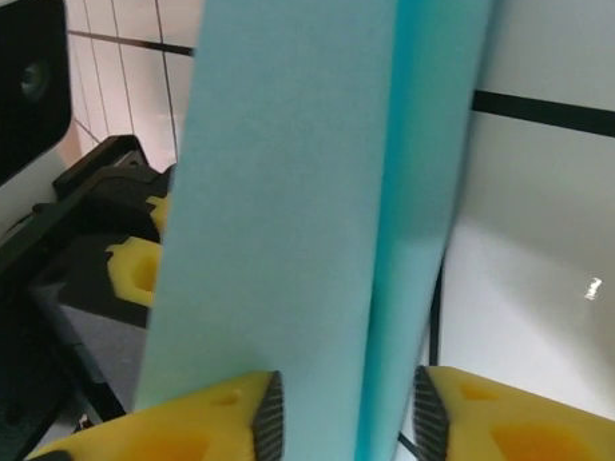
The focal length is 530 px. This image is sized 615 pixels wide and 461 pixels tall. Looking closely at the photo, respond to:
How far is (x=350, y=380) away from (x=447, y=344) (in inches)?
1.07

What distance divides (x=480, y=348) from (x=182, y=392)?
6.4cm

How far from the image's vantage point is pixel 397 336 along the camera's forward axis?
0.12 m

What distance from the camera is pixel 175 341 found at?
9.0cm

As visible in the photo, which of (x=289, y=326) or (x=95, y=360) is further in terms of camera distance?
(x=95, y=360)

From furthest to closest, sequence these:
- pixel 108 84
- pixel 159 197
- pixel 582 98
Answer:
pixel 108 84
pixel 159 197
pixel 582 98

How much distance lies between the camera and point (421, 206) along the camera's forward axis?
111 millimetres

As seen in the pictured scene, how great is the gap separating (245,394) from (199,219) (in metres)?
0.03

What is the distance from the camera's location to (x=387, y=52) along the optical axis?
0.288 feet

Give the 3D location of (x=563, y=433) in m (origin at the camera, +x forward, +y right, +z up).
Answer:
(0.067, 0.033, -0.026)

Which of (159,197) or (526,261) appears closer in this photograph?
(526,261)

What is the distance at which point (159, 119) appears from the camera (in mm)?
302

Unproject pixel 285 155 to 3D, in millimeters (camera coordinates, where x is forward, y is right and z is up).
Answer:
(88, -4, 13)

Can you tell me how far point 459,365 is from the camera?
0.12m

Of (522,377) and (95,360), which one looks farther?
(95,360)

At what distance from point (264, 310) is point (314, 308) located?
0.033 ft

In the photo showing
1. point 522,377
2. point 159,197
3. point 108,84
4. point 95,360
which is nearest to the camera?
point 522,377

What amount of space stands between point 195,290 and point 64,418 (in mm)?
94

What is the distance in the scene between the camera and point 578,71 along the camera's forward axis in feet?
0.26

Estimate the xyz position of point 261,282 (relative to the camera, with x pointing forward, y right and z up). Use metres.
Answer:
(0.094, -0.008, -0.009)

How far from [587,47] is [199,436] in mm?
80

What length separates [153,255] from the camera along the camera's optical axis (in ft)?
0.45

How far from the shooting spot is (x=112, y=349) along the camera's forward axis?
126mm
